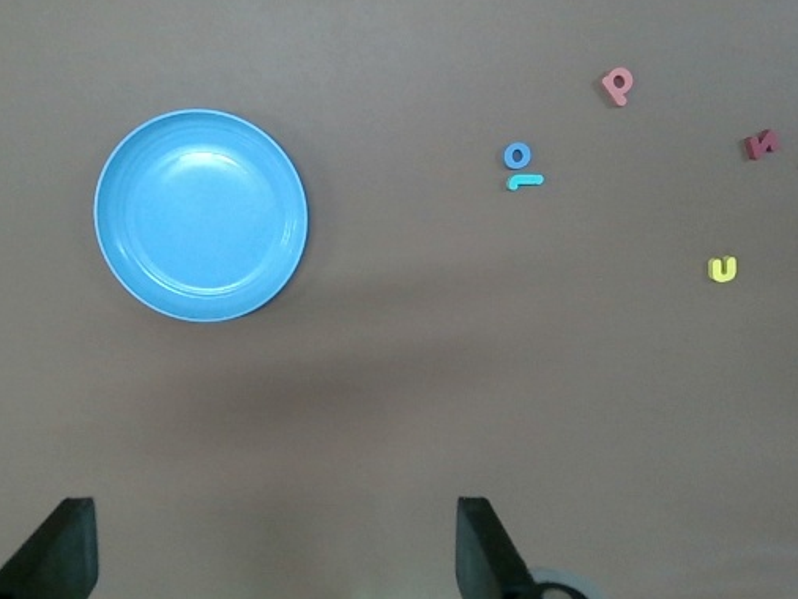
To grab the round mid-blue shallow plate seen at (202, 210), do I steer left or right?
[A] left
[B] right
A

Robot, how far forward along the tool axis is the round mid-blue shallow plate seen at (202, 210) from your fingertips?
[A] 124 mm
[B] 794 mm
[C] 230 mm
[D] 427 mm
D

